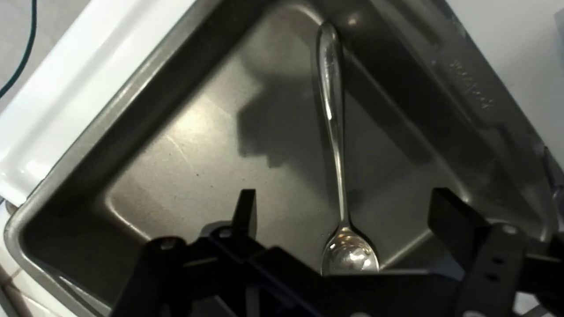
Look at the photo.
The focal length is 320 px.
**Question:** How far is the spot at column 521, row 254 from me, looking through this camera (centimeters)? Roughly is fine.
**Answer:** 10 centimeters

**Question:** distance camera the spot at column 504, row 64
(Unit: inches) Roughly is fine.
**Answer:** 9 inches

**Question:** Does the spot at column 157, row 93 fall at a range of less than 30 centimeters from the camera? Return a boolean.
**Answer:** True

